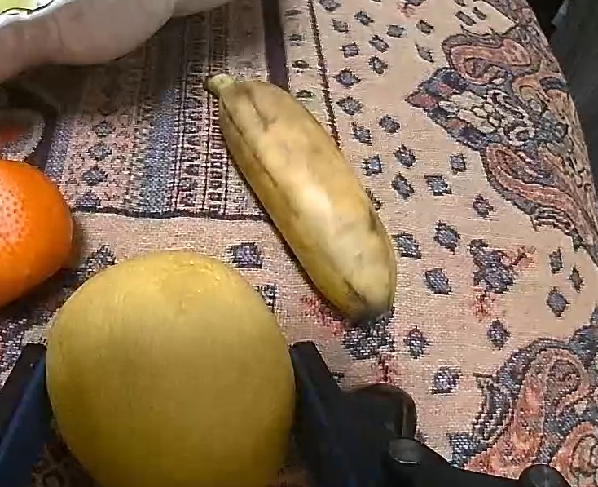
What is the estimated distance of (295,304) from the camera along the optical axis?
0.15 meters

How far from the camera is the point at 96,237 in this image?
0.15 m

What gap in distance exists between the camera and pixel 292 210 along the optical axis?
14.5 cm

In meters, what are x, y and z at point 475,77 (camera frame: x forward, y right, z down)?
(0.217, 0.086, -0.074)

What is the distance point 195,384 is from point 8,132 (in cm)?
12.9

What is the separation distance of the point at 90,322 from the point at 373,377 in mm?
88

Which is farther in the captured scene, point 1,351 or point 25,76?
point 25,76

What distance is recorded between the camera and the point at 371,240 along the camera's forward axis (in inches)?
5.52

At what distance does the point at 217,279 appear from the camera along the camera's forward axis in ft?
0.34

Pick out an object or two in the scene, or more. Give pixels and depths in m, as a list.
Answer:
- yellow pear-like fruit [169, 386]: 0.090 m
- banana [312, 194]: 0.143 m

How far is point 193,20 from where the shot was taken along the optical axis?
7.89 inches

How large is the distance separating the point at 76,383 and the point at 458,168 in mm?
158

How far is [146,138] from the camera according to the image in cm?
16.9

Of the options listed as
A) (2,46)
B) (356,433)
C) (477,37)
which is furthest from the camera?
(477,37)

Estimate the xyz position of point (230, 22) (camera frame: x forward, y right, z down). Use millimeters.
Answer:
(204, -26, -96)

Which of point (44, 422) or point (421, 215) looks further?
point (421, 215)

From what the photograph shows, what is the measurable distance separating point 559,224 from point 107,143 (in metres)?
0.18

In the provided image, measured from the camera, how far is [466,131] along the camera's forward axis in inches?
7.93
